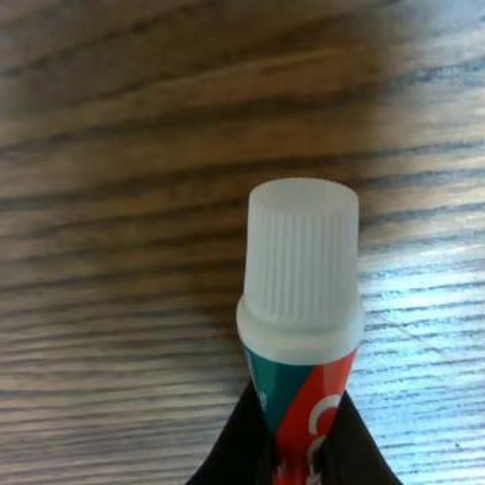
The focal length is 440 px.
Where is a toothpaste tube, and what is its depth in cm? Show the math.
Pixel: (299, 317)
Opposite edges: (240, 332), (361, 332)
Size in the image = 361 - 240 = 121 px
Physical size ~ 1.9 cm
Depth = focal length * physical size / size in the image = 440 * 1.9 / 121 = 6.9 cm
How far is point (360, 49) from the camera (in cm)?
6.7
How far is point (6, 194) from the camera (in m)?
0.08
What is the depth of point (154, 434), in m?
0.10
